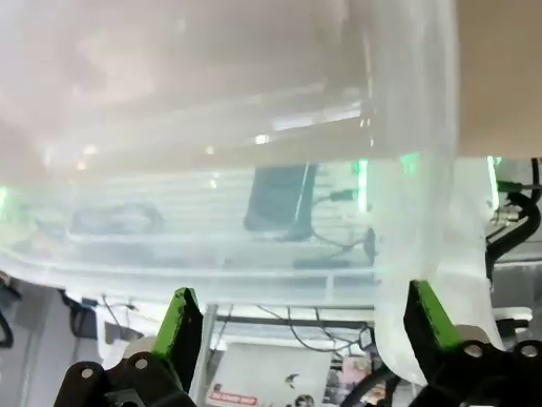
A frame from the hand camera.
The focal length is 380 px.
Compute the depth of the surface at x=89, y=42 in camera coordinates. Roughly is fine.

About 0.18 metres.

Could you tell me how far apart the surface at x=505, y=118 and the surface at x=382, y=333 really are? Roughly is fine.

About 0.19 metres.

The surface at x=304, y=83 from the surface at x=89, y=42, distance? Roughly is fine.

About 0.12 metres.

